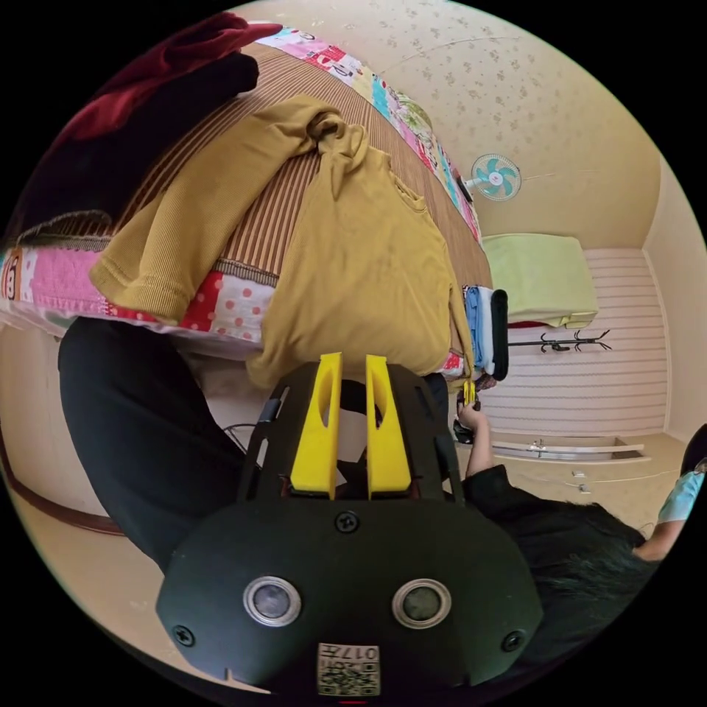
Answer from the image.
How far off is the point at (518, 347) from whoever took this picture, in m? 2.222 m
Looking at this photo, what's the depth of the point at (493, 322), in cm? 75.0 cm
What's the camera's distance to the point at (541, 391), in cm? 200.6 cm
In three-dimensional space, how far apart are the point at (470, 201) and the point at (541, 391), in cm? 232.9 cm
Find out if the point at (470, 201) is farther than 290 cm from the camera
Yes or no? No
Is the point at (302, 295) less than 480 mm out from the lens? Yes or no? Yes
